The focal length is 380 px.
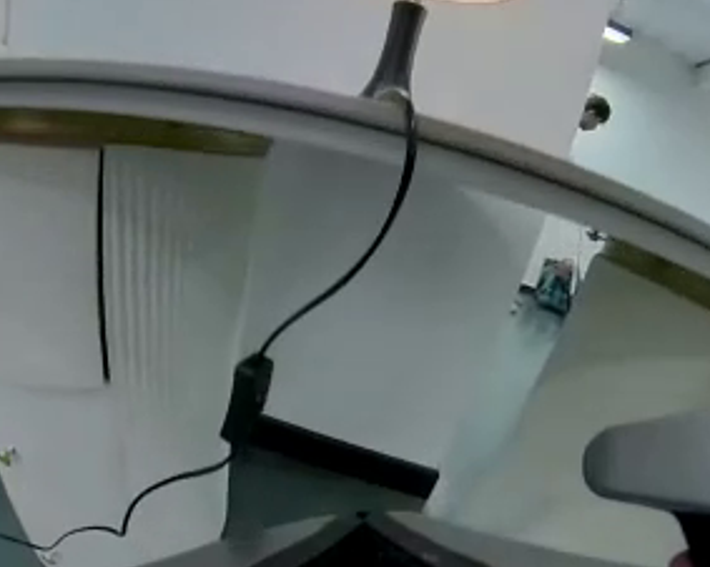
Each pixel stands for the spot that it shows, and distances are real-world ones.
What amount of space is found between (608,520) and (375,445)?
620mm

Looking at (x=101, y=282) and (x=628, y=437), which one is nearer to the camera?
(x=628, y=437)

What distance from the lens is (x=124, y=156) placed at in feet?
0.902

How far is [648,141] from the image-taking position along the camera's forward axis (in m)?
2.823

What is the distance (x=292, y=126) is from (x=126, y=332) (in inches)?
10.25

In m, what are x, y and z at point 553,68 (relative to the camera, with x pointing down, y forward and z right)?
(-0.394, 0.605, 0.353)

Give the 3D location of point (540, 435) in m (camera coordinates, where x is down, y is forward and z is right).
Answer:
(0.171, 0.390, 0.216)

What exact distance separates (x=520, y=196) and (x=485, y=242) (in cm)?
52.9

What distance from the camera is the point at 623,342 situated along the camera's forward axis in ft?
1.025

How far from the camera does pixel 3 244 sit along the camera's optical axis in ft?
0.823

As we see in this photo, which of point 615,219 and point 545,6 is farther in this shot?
point 545,6

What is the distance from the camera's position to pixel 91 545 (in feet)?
1.280

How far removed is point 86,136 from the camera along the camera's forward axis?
0.832ft

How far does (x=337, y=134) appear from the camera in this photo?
0.656 feet

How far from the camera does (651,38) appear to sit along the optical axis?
99.72 inches

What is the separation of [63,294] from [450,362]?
69.6 cm

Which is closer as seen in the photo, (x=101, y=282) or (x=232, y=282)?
(x=101, y=282)

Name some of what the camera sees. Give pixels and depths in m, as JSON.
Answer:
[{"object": "inline switch", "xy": [247, 395], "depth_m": 0.211}]
